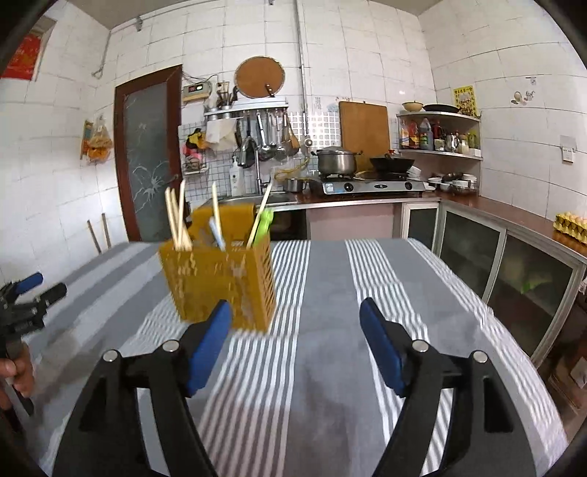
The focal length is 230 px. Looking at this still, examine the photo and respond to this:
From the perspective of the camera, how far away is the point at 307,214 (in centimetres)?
117.1

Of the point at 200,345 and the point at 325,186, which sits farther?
the point at 325,186

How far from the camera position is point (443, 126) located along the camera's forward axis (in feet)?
4.687

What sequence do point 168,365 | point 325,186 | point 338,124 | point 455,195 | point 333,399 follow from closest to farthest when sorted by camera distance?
point 168,365
point 333,399
point 325,186
point 455,195
point 338,124

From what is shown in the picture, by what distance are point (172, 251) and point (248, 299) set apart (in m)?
0.122

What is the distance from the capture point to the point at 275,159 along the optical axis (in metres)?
1.531

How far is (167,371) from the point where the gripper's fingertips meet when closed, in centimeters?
8.4

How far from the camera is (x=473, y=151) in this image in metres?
1.247

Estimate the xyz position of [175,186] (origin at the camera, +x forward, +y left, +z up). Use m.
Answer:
(1.534, 0.912, 0.424)

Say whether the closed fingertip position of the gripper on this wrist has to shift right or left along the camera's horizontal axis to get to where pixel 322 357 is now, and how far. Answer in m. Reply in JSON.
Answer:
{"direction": "right", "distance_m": 0.033}

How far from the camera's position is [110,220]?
1.488m

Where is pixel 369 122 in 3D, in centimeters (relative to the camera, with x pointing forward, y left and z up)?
(155.7, -60.6, 95.5)

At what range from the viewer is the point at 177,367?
62 millimetres

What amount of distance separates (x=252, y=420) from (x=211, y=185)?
1.629 metres

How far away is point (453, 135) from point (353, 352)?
1846mm

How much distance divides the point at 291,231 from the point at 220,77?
128.3 cm

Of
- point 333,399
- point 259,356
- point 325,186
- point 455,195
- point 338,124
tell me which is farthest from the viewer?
point 338,124

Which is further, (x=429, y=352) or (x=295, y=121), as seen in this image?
(x=295, y=121)

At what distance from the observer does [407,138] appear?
1.592 metres

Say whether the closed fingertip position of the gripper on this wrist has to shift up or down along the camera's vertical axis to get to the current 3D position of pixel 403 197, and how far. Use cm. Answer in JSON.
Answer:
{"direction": "up", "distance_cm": 29.4}

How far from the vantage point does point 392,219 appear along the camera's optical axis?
1.311m

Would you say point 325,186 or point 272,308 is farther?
point 325,186

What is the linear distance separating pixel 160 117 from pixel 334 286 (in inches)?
70.24

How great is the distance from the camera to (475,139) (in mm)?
1225

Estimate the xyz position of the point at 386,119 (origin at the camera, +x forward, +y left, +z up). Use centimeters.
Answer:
(156.5, -76.9, 101.5)

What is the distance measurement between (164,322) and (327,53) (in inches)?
78.61

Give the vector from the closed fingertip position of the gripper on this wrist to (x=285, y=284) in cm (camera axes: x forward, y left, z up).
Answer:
(29.4, 1.8, -4.6)
